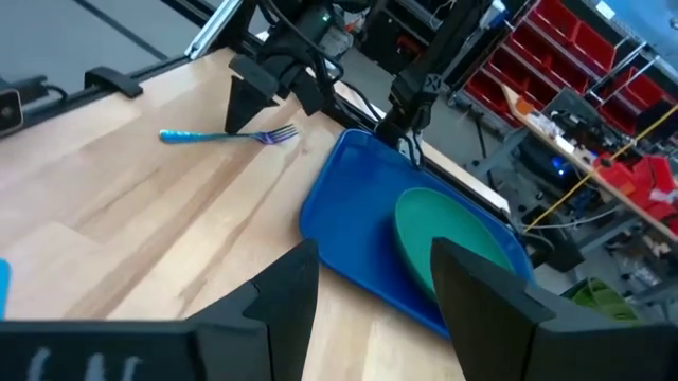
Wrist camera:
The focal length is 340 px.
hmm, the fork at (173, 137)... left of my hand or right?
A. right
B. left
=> B.
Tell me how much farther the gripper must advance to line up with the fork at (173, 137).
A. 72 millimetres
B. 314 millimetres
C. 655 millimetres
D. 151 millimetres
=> B.
